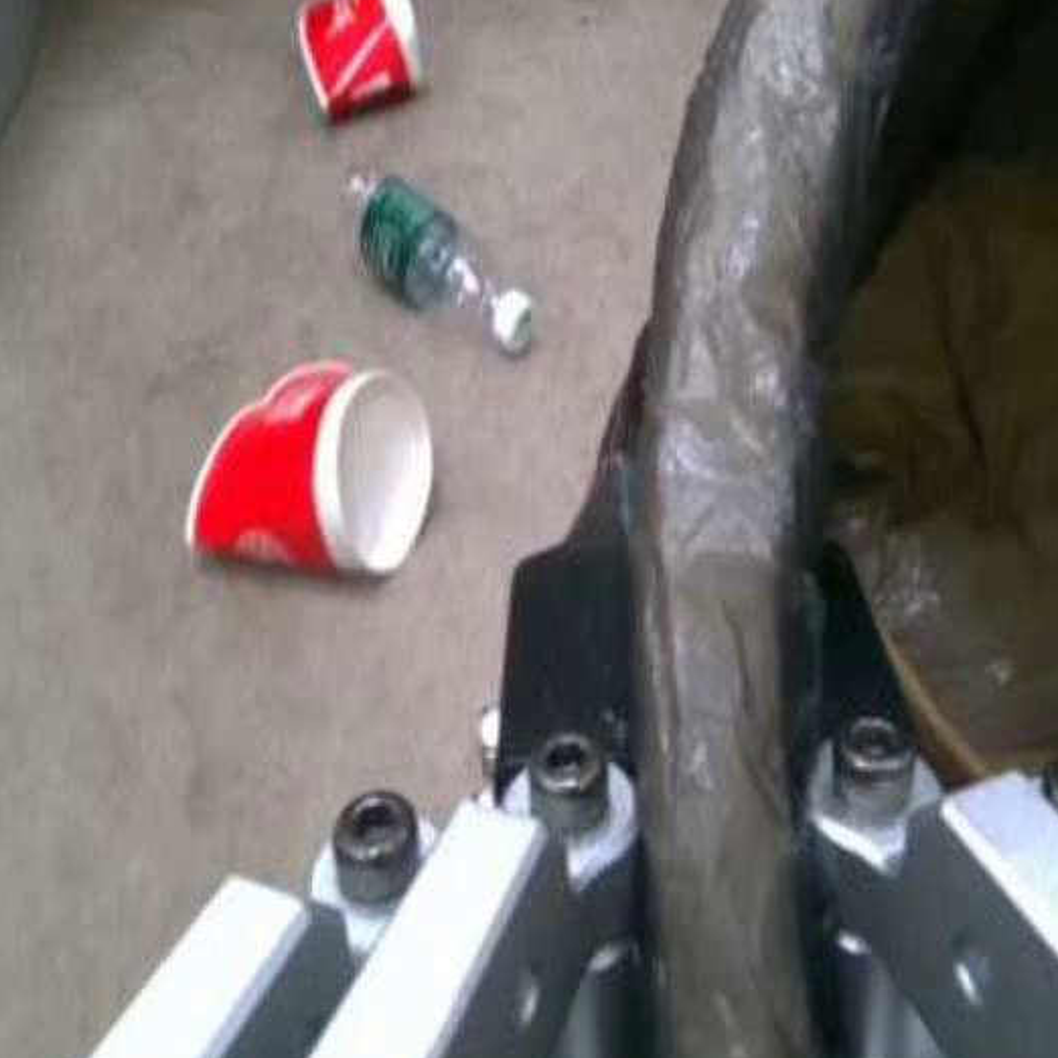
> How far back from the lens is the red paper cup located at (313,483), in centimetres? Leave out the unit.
59.1
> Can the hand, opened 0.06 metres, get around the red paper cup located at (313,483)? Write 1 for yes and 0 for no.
0
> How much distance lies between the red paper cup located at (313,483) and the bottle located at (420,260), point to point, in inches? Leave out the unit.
9.4
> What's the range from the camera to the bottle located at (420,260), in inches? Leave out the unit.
31.0
